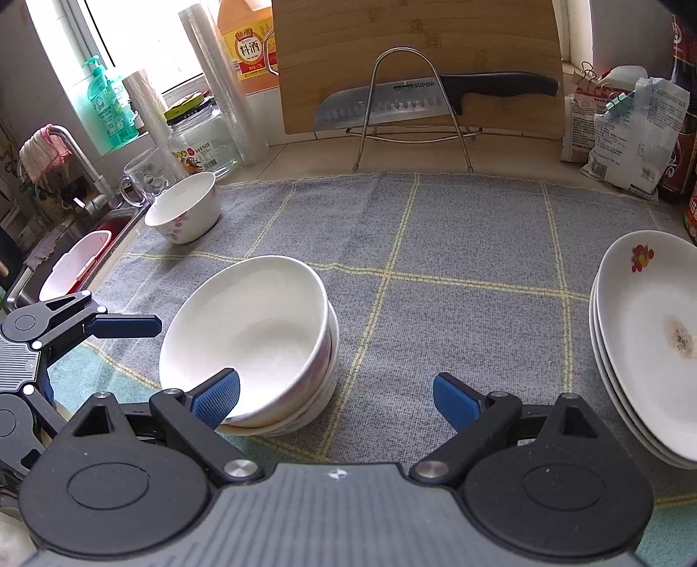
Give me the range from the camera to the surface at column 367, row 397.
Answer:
0.204 meters, roughly.
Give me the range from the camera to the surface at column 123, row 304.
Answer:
0.346 meters, roughly.
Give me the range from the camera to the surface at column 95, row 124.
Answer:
0.600 meters, roughly.
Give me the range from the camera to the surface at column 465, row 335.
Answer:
0.212 meters, roughly.
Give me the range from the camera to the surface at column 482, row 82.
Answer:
0.255 meters, roughly.
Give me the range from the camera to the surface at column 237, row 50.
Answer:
0.390 meters, roughly.
